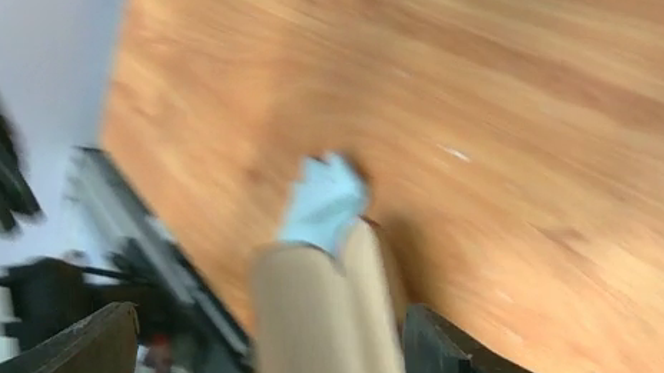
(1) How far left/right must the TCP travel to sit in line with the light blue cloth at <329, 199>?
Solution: About 1.2 inches right, I think.
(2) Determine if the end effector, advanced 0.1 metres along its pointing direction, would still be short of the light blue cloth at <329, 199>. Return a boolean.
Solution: True
